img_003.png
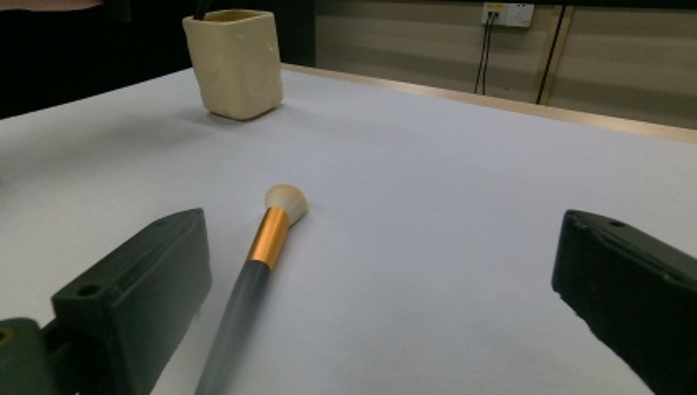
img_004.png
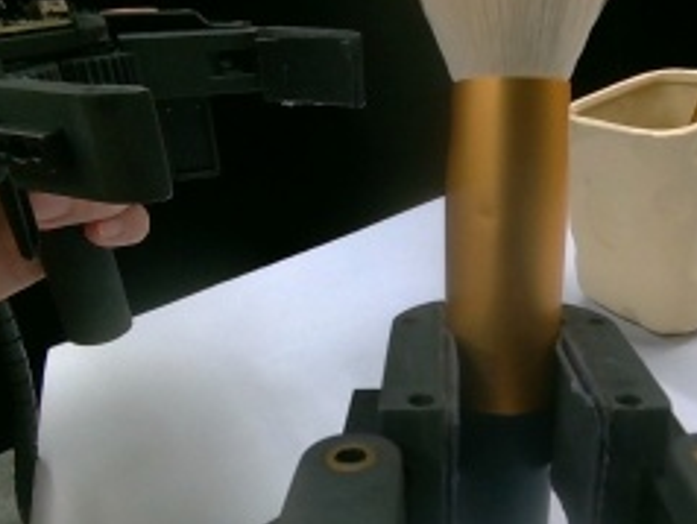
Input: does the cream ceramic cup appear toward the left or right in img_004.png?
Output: right
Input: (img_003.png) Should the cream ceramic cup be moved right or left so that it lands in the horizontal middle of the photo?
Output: right
